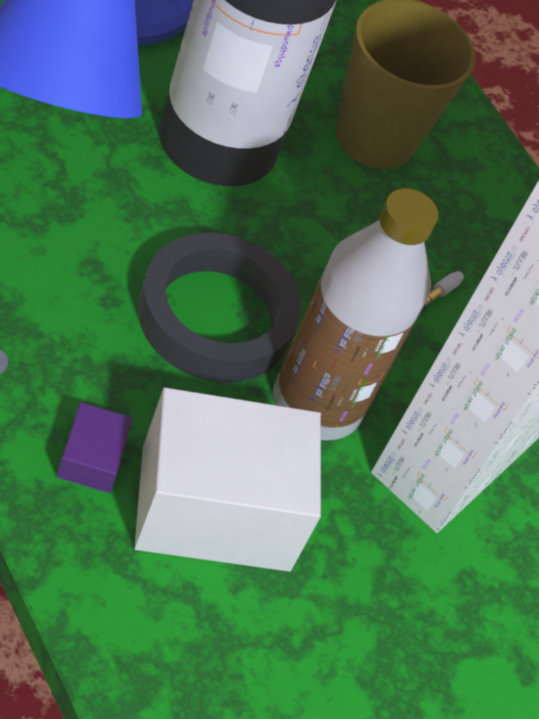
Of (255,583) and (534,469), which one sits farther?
(534,469)

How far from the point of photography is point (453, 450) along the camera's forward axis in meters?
0.944

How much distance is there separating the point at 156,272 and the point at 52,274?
0.069 m

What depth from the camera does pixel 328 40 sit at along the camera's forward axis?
1235 mm

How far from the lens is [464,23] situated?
104.29 inches

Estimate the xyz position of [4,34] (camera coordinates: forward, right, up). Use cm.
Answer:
(86.0, -14.3, 17.5)

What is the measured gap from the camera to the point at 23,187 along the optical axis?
107.5 centimetres

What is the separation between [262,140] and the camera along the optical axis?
3.580 feet

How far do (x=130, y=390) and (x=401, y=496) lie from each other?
0.597 ft

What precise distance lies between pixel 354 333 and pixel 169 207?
0.225m

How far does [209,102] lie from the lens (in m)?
1.062

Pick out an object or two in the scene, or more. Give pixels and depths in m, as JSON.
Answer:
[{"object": "block", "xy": [95, 447], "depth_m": 0.944}, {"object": "plug", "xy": [445, 286], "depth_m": 1.104}]

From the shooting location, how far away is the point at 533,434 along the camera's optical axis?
1.024 meters

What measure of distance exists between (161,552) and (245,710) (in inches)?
4.18

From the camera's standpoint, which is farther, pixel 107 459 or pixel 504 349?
pixel 107 459

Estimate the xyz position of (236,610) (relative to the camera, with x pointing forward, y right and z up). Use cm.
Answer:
(93.2, -1.9, -14.6)

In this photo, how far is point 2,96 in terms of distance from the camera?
1.118 meters

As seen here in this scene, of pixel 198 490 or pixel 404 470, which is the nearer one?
pixel 198 490
